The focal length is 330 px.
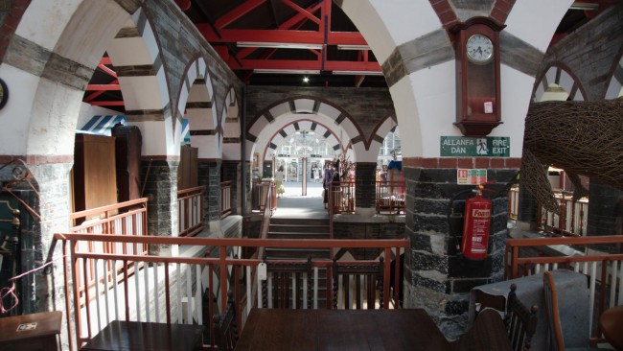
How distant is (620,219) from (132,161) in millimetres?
7088

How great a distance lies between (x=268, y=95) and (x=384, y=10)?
7374 millimetres

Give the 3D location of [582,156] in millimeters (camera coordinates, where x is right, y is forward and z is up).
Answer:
(2211, 2658, 153)

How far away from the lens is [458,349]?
1.68 meters

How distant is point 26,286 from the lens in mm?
2574

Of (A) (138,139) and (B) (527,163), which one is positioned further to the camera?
(A) (138,139)

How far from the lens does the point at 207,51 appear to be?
622 cm

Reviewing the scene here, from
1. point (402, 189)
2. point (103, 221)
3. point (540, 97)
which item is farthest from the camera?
point (402, 189)

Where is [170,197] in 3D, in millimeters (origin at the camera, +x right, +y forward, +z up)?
(-2017, 4645, -308)

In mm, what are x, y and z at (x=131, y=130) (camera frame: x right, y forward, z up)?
(-2320, 4203, 575)

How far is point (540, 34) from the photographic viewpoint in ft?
8.48

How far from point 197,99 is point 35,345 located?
5334 mm

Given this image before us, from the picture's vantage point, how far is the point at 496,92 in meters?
2.39

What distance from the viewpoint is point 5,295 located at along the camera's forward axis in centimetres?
248

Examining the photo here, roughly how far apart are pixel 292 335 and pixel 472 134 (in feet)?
6.37

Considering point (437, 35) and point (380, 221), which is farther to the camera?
point (380, 221)

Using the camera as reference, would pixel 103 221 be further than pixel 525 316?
Yes

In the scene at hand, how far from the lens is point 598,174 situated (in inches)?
107

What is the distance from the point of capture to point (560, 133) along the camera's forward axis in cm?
272

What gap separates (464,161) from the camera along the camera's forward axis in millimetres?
2533

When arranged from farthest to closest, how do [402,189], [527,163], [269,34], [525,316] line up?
[402,189] → [269,34] → [527,163] → [525,316]

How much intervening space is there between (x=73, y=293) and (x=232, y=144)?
6751mm

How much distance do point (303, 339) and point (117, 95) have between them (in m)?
10.2
